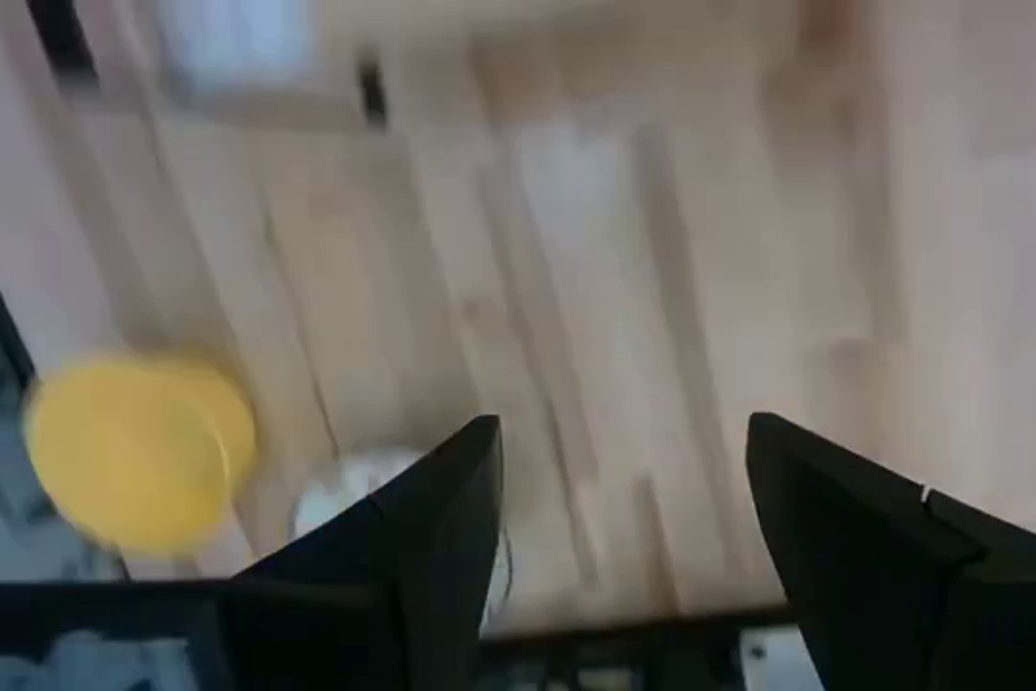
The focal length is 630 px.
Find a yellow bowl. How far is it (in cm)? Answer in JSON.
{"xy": [141, 448], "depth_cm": 36.9}
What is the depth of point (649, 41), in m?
0.290
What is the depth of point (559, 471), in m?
0.359
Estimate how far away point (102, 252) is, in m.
0.356
